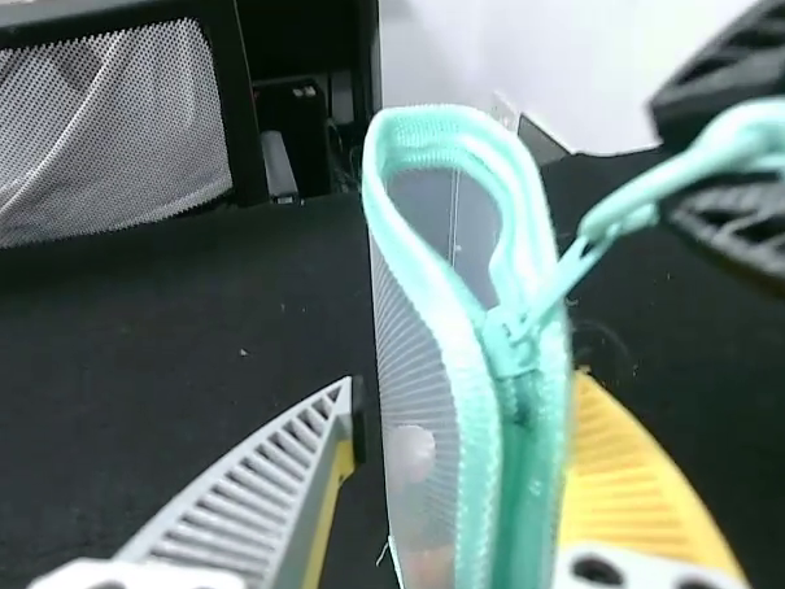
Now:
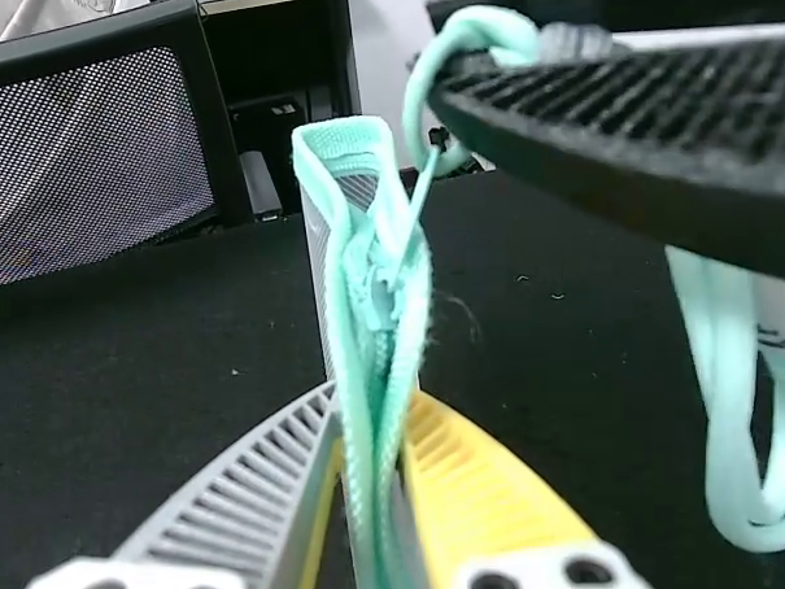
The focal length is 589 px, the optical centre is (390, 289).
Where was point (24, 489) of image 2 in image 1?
[19, 456]
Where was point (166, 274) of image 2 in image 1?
[177, 249]
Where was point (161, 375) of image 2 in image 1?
[167, 350]
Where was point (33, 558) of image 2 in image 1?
[24, 527]
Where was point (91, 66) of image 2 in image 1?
[115, 33]
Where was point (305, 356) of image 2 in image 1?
[316, 342]
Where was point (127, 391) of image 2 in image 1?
[132, 363]
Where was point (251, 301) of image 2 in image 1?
[262, 283]
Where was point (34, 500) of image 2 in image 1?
[29, 467]
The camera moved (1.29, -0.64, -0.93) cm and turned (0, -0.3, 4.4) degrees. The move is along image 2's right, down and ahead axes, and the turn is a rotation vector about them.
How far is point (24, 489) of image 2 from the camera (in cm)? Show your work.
Same point in image 1: (19, 456)
Lens distortion: small
Without the rotation = (19, 456) rotated by (0, 0.3, -4.4) degrees = (37, 483)
Shift in x = 37 − 24 = 13 px
Pixels from centre = 37 − 390 = -353 px
Depth = (focal length × move right − pixels from centre × move ahead) / shift = (589 × 1.29 − (-353) × (-0.93)) / 13 = (759.81 − 328.29) / 13 = 431.52 / 13 = 33.2 cm
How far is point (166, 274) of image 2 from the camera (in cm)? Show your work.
Same point in image 1: (177, 249)
Lens distortion: small
Without the rotation = (177, 249) rotated by (0, 0.3, -4.4) degrees = (178, 265)
Shift in x = 178 − 166 = 12 px
Pixels from centre = 178 − 390 = -212 px
Depth = (focal length × move right − pixels from centre × move ahead) / shift = (589 × 1.29 − (-212) × (-0.93)) / 12 = (759.81 − 197.16) / 12 = 562.65 / 12 = 46.9 cm
